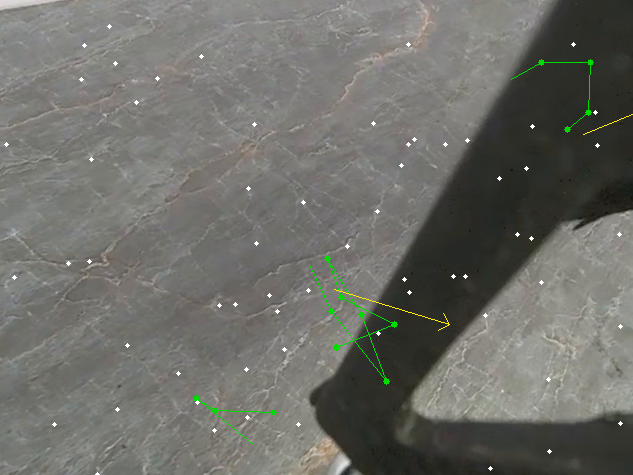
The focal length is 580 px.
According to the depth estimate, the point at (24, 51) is 45.8 cm from the camera.
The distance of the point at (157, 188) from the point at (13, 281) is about 9.8 cm.
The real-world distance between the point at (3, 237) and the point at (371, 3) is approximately 37.5 cm.
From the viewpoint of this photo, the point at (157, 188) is 38.4 cm away.
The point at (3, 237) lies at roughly 34.8 cm from the camera.
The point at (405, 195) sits 40.3 cm from the camera.
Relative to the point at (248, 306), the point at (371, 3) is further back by 23.1 cm.
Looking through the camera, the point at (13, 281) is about 32.9 cm away.
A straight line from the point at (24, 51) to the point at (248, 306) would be 26.6 cm long.
